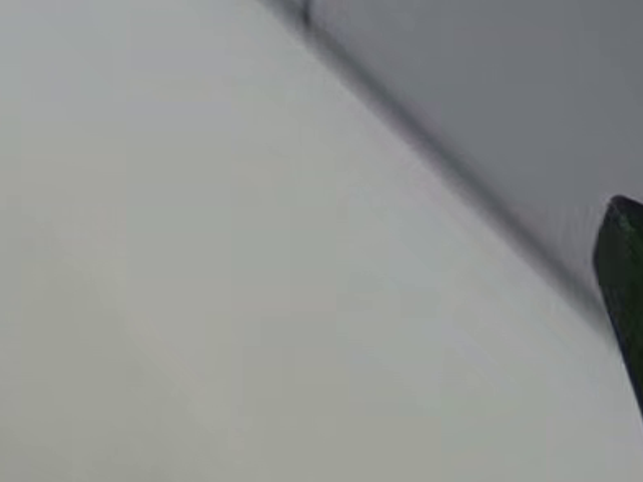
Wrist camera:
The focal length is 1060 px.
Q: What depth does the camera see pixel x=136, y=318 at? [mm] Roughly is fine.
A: 328 mm
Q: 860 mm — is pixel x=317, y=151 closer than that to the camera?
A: Yes
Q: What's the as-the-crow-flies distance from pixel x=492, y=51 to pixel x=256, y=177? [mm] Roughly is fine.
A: 88 mm
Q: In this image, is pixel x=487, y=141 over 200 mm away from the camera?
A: Yes
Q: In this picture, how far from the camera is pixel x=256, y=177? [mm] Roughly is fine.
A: 376 mm
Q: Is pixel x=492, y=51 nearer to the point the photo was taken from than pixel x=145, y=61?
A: Yes
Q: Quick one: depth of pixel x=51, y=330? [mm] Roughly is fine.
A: 320 mm
